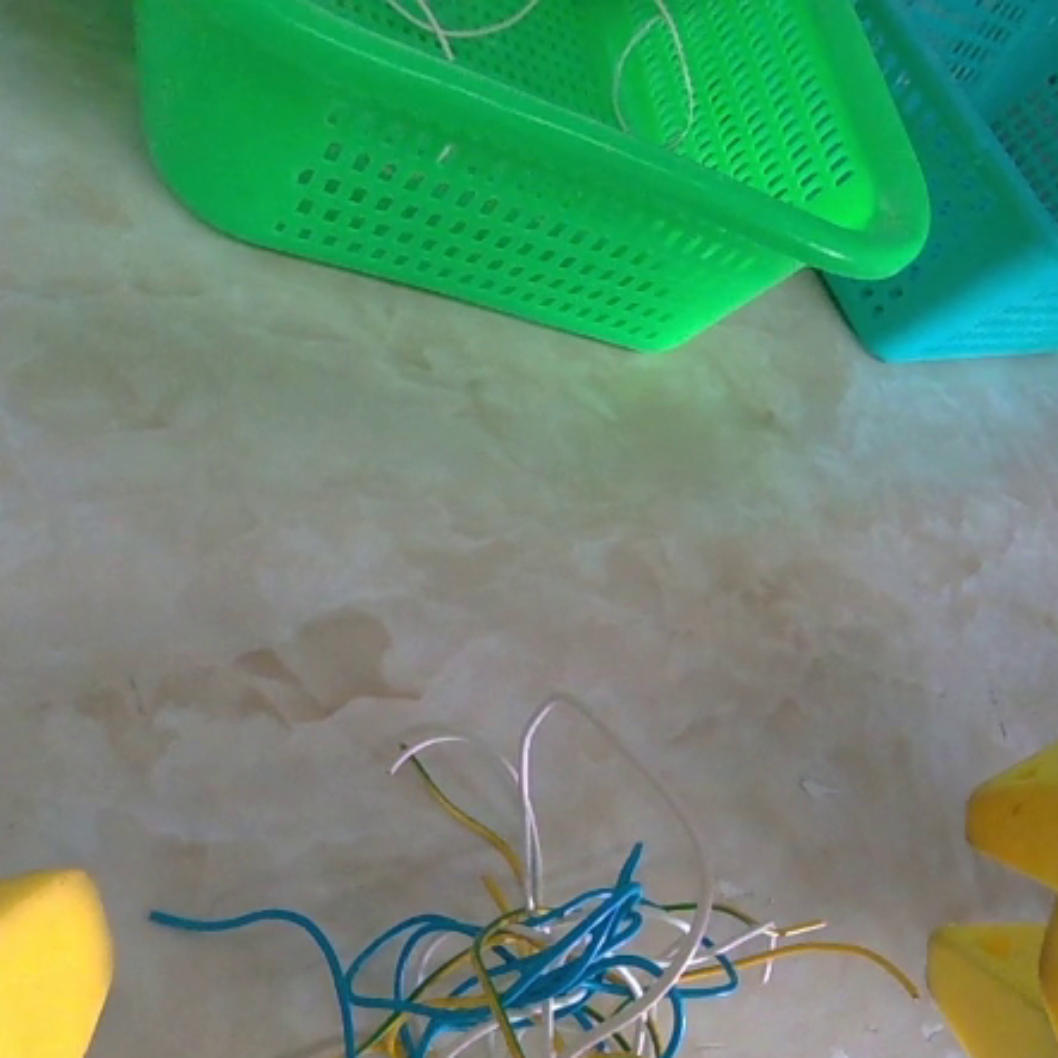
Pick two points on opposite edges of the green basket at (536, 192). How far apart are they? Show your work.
Actual span: about 24.0 cm
Opposite edges: (163, 176), (923, 176)
Span in the image = 923 - 163 = 760 px
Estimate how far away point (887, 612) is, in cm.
36.2
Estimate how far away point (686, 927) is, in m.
0.252
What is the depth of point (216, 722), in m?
0.213
